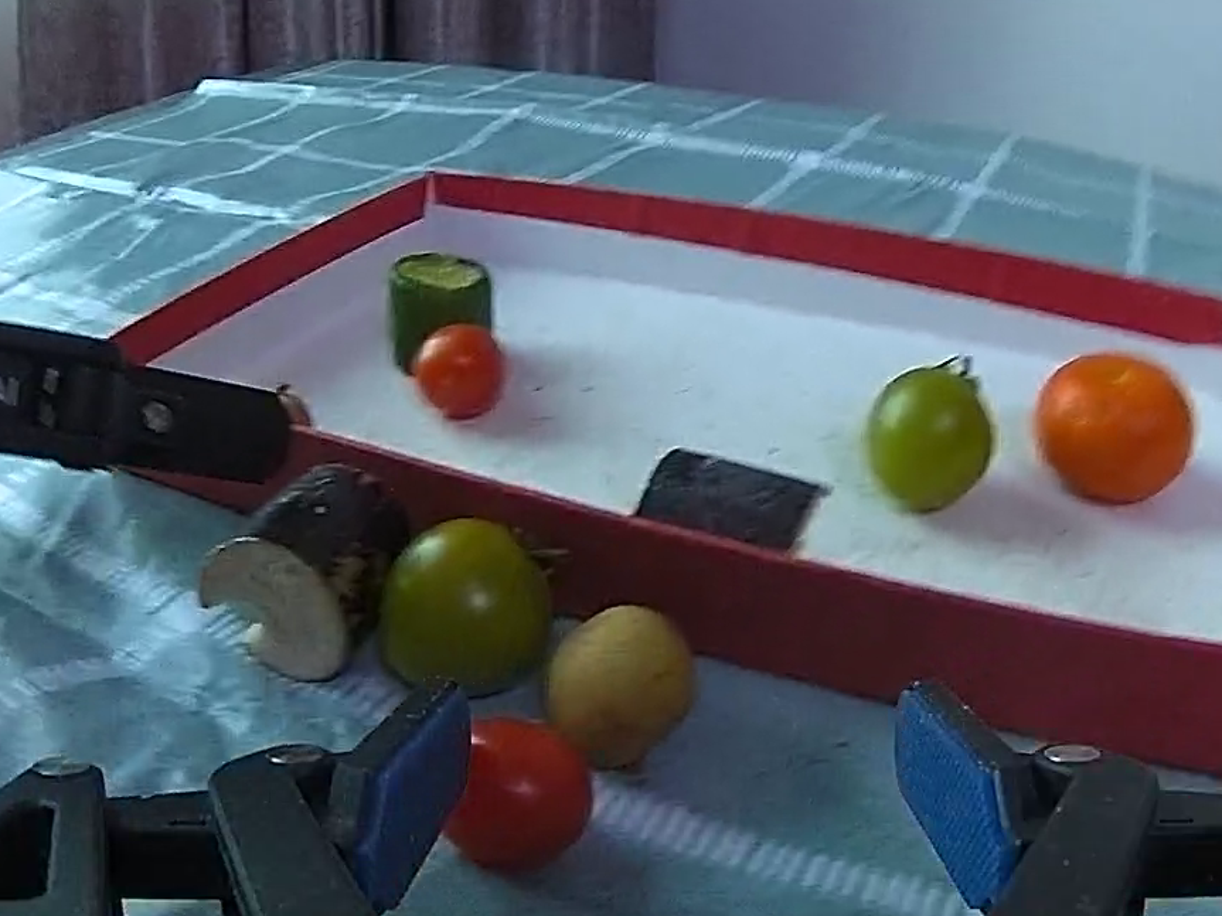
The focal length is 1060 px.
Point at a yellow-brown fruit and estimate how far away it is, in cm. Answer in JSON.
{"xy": [622, 666], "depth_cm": 17.8}
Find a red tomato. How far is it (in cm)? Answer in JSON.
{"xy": [524, 790], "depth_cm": 15.7}
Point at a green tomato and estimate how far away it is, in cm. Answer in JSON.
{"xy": [465, 606], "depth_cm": 19.2}
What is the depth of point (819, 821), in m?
0.18
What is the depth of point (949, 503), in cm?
26.5
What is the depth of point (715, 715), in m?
0.20
